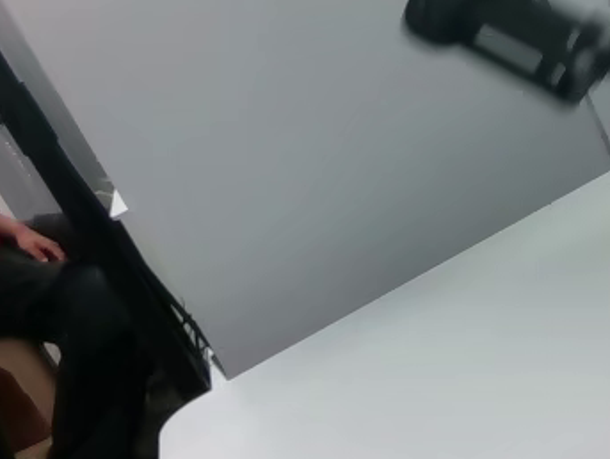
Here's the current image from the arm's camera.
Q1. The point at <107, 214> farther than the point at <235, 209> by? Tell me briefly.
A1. 41.1 cm farther.

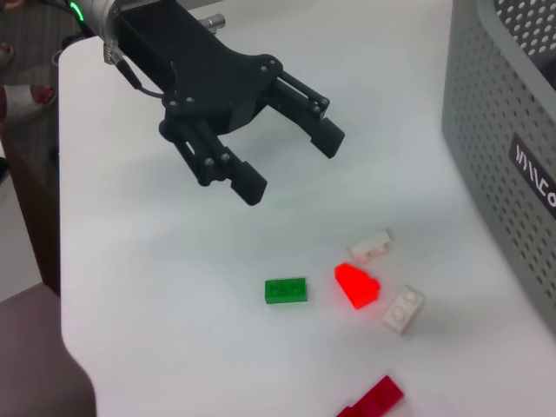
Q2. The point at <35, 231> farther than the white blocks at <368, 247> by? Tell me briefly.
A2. 39.2 cm farther.

